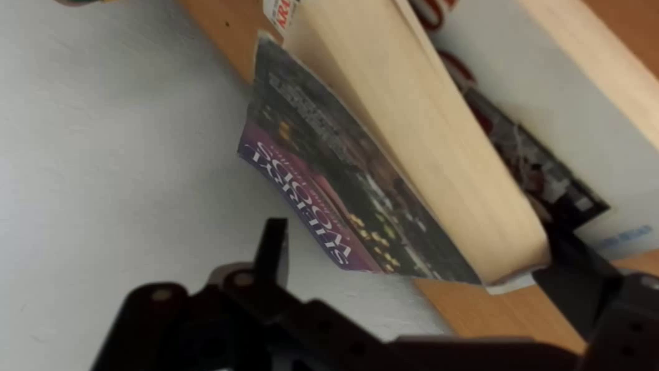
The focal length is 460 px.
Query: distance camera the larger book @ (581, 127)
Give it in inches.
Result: Roughly 5.2 in from the viewpoint.
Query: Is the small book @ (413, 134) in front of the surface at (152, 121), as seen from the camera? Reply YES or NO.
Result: YES
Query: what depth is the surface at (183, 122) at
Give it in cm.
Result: About 35.1 cm.
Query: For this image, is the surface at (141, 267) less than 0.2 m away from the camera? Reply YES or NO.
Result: NO
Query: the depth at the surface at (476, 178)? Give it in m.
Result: Roughly 0.143 m from the viewpoint.
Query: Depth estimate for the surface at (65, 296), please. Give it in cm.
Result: Close to 27.6 cm.
